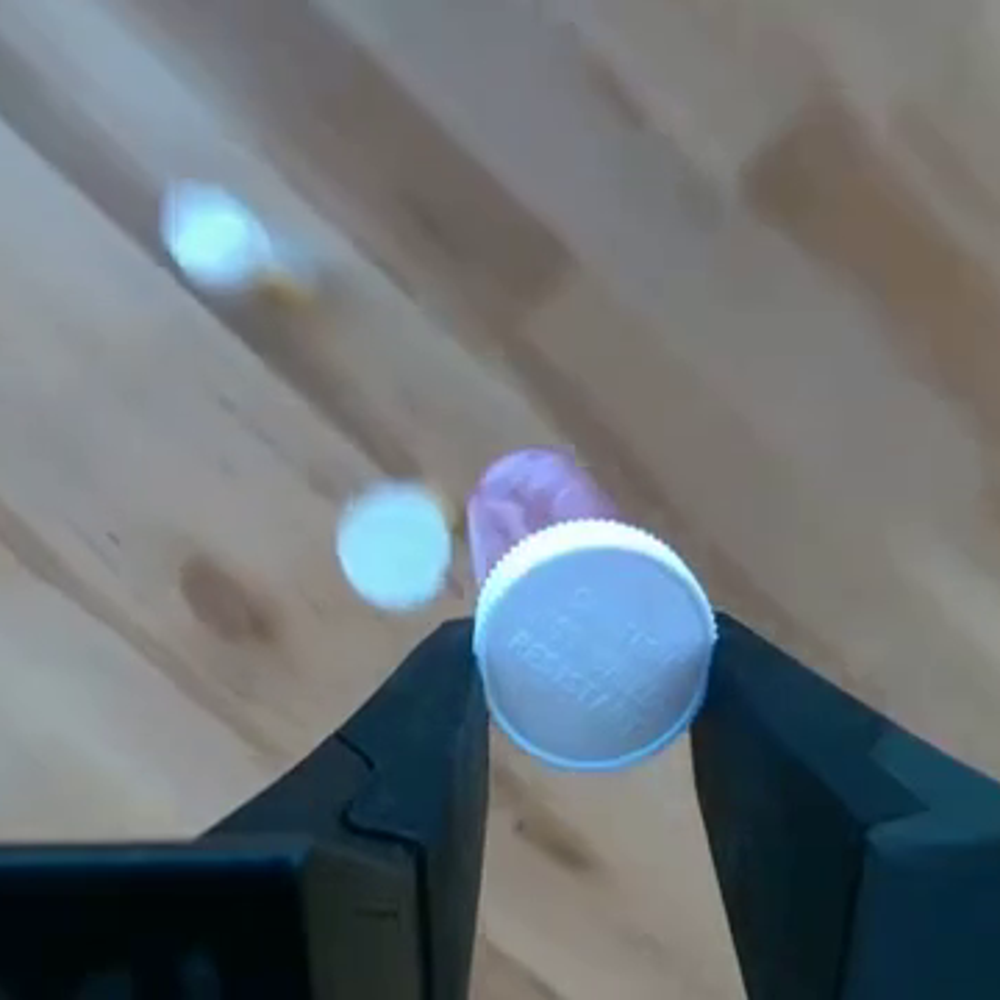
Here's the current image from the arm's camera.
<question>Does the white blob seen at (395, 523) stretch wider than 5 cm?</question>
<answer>no</answer>
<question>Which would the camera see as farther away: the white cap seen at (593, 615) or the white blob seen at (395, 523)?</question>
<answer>the white blob</answer>
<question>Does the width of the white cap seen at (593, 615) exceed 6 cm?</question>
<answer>no</answer>
